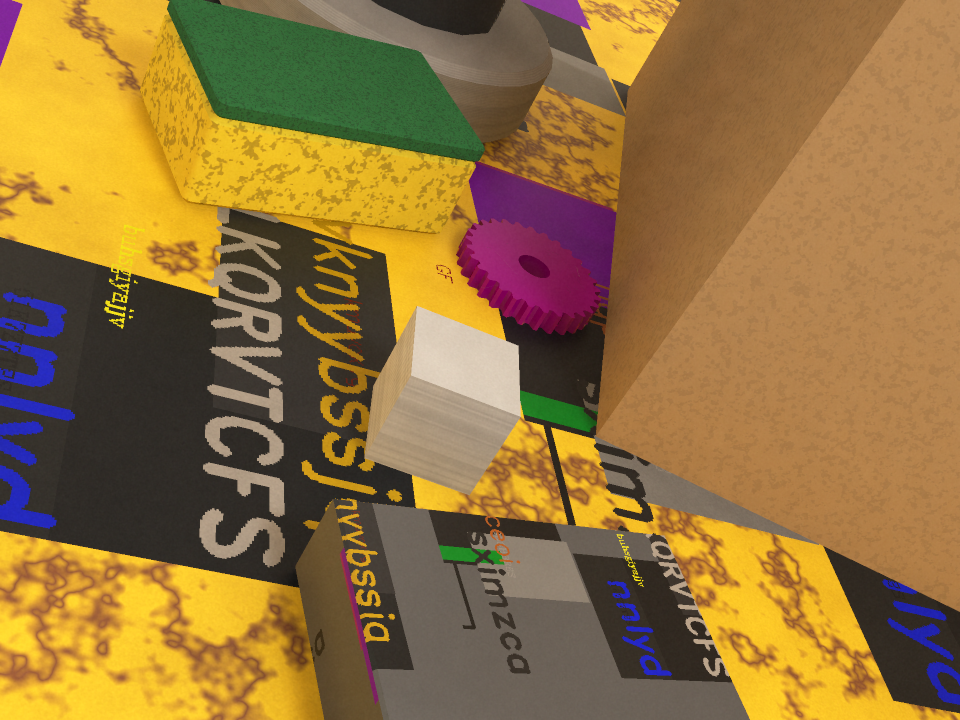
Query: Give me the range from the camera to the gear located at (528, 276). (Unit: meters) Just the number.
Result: 0.414
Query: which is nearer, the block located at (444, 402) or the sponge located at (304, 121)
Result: block
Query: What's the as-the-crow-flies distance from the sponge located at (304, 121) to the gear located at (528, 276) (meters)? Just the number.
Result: 0.097
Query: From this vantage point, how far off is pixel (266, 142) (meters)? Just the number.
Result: 0.363
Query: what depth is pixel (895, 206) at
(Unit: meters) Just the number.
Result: 0.320
